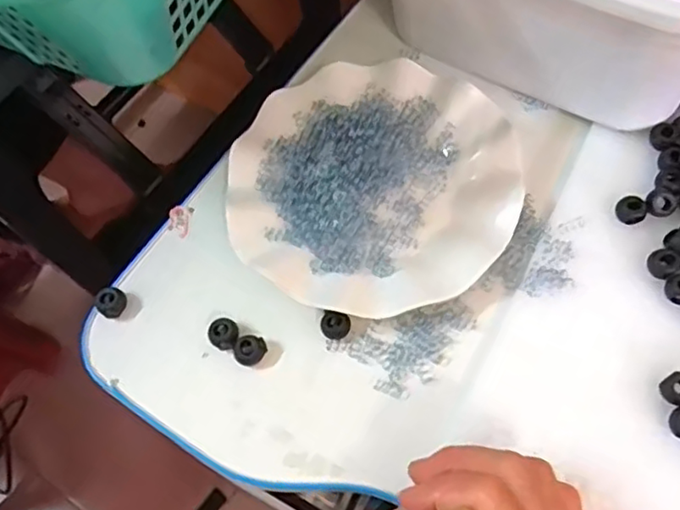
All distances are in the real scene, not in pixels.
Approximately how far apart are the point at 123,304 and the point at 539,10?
309 mm

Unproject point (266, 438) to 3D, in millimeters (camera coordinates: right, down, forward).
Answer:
(-42, 105, 357)

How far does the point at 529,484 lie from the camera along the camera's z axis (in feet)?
0.89

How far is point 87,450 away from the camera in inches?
41.99

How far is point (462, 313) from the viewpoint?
0.37m

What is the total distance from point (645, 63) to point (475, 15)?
0.357 ft

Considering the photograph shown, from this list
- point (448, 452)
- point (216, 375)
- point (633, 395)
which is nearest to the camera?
point (448, 452)

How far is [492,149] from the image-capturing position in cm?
40.3

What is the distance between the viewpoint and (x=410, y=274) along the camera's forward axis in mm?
380

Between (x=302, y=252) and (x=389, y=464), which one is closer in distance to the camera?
(x=389, y=464)

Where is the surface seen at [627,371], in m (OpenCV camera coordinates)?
(0.159, 0.065, 0.337)

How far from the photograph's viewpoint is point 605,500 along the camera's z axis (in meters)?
0.32

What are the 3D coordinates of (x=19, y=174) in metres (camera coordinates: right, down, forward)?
(-0.530, -0.133, 1.057)

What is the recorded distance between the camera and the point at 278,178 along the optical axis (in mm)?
409

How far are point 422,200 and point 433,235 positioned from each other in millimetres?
27

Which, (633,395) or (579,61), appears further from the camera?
(579,61)

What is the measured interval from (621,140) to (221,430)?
12.43 inches

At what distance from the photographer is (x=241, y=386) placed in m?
0.37

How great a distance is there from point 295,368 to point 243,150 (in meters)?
0.15

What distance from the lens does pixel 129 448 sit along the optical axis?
3.582 feet

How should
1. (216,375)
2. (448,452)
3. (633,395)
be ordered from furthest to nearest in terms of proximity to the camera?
(216,375) → (633,395) → (448,452)

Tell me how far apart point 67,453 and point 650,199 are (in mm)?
1004

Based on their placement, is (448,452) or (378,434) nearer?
(448,452)
